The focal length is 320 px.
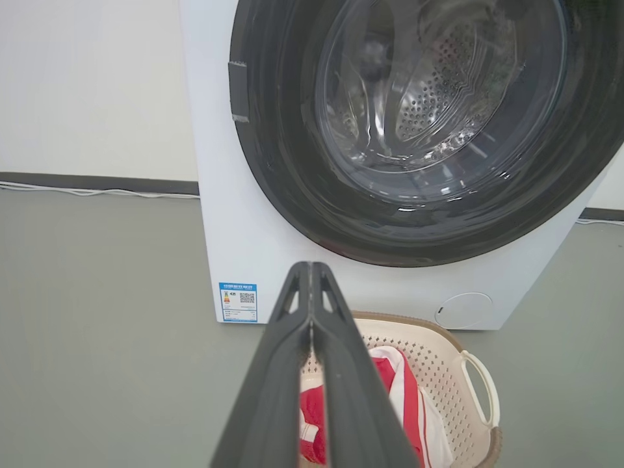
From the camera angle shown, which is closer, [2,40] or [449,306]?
[449,306]

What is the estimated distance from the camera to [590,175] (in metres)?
0.395

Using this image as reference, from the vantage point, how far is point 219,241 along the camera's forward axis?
1.627ft

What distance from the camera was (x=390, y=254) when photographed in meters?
0.478

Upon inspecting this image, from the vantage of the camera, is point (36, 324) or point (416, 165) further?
point (36, 324)

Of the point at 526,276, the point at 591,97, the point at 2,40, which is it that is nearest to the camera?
the point at 591,97

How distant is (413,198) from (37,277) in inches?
33.02

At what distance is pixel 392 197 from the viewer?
0.449 metres

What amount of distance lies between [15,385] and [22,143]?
79.7cm

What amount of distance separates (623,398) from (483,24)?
0.724 m

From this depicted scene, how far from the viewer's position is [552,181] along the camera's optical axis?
409mm

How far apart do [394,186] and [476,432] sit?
34.9 cm

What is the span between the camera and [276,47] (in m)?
0.327

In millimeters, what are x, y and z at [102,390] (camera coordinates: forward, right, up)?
(529, -353, -263)

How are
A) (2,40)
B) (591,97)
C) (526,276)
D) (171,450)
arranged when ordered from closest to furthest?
(591,97)
(171,450)
(526,276)
(2,40)

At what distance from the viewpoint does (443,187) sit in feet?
1.480

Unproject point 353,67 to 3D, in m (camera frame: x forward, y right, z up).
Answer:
(0.383, 0.051, 0.205)

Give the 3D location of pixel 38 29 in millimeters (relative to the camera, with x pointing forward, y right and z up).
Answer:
(755, -697, 520)

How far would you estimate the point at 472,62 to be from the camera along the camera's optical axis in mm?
395

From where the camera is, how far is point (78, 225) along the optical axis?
886 millimetres

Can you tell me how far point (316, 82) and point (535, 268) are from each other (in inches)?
19.78

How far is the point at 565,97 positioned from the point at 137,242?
933 mm

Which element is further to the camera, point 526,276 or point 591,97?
point 526,276
